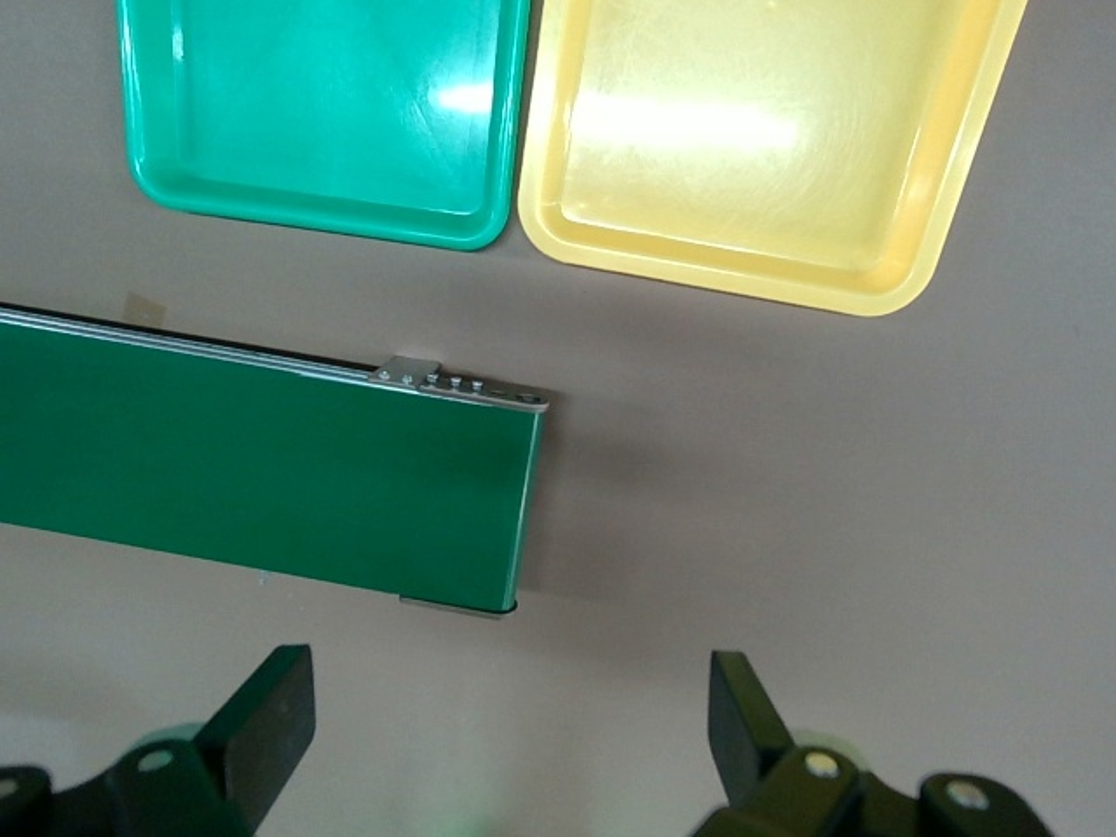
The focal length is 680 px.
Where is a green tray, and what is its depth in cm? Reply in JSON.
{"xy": [314, 105], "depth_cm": 44.0}
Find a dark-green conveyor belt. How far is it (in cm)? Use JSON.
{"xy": [262, 490], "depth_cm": 45.5}
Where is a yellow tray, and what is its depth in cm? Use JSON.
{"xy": [766, 157], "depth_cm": 42.9}
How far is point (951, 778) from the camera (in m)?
0.101
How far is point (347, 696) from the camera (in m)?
0.592
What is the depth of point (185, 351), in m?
0.430
